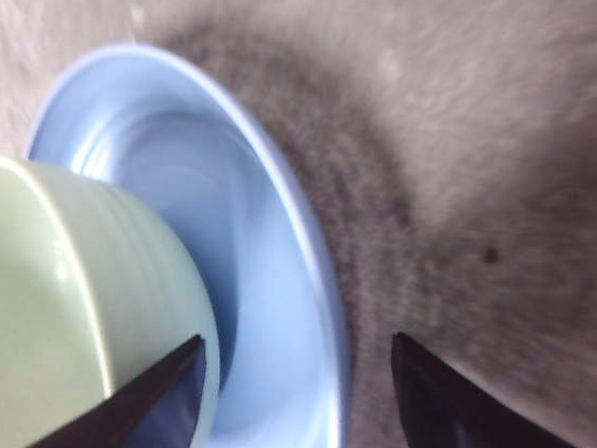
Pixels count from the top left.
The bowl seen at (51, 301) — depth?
The camera depth at the bowl seen at (51, 301) is 20.4 centimetres.
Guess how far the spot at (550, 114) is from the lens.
The camera is separated from the spot at (550, 114) by 10.7 centimetres.
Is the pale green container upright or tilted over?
The pale green container is tilted over.
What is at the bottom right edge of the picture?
It is a dark finger of the gripper.
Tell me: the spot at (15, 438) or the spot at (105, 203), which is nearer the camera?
In this photo, of the spot at (15, 438) and the spot at (105, 203), the one closer to the camera is the spot at (105, 203).
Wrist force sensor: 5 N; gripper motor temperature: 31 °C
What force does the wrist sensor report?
The wrist force sensor reports 5 N.
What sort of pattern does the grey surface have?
Mottled, with lighter and darker patches
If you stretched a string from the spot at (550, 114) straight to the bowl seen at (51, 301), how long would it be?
The actual distance between the spot at (550, 114) and the bowl seen at (51, 301) is close to 19.5 centimetres.
